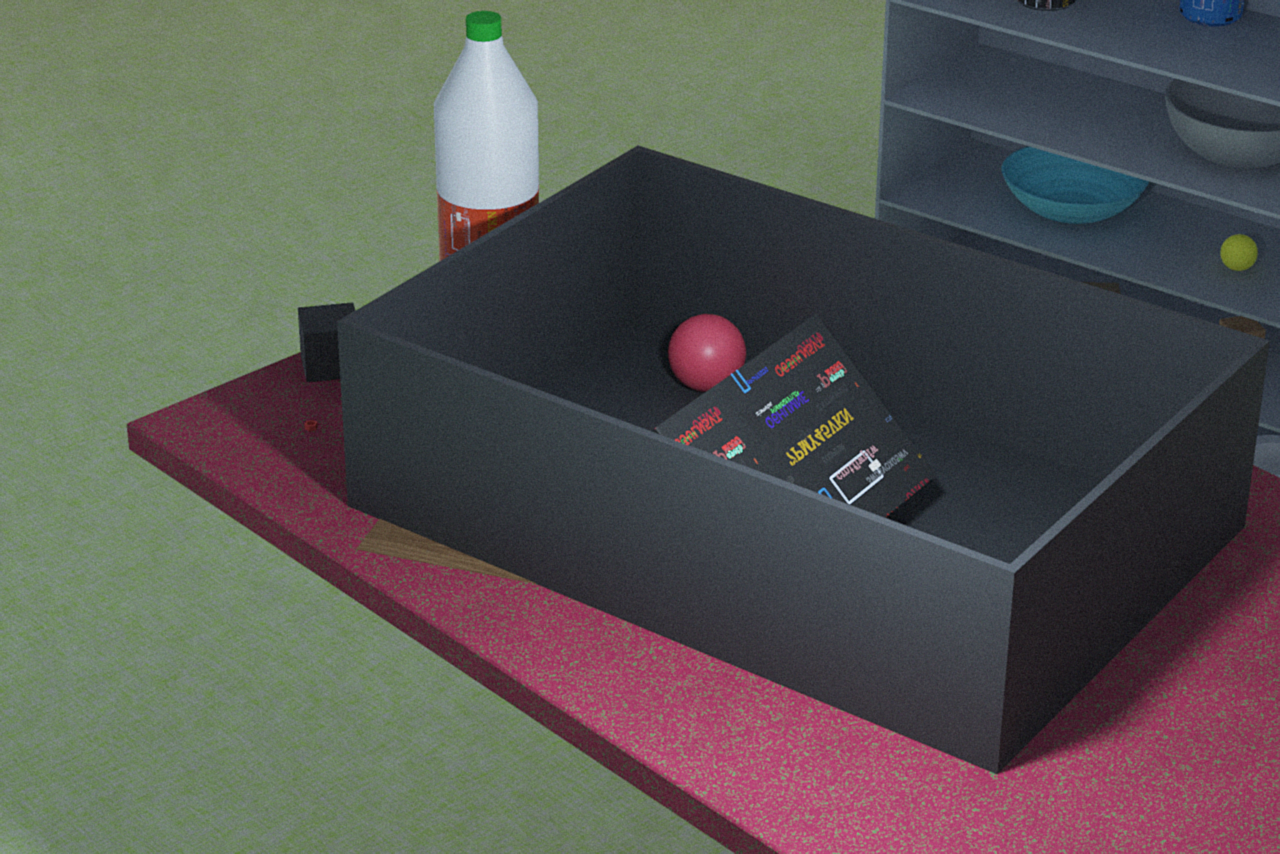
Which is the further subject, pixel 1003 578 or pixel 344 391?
pixel 344 391

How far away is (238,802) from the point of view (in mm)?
2942

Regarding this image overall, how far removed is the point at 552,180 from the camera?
4.213m

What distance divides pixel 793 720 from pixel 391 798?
979mm

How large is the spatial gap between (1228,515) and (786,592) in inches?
16.07

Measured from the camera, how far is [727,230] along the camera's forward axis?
2.468m

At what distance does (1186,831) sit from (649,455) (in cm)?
46.5

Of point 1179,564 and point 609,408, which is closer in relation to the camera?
point 1179,564

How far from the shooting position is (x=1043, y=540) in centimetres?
195.3

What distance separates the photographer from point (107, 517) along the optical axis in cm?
341.1

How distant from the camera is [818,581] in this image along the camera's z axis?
79.88 inches

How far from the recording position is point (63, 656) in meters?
3.164

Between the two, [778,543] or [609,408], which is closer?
[778,543]

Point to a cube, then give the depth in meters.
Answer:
[321,340], 2.459 meters

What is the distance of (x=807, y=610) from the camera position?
6.717ft

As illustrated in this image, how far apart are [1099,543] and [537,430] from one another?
0.425 meters

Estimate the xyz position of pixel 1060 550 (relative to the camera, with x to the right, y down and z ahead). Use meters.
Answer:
(0.291, 0.085, 1.974)

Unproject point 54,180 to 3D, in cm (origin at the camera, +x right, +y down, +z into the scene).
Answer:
(-86.3, -36.3, 420.6)
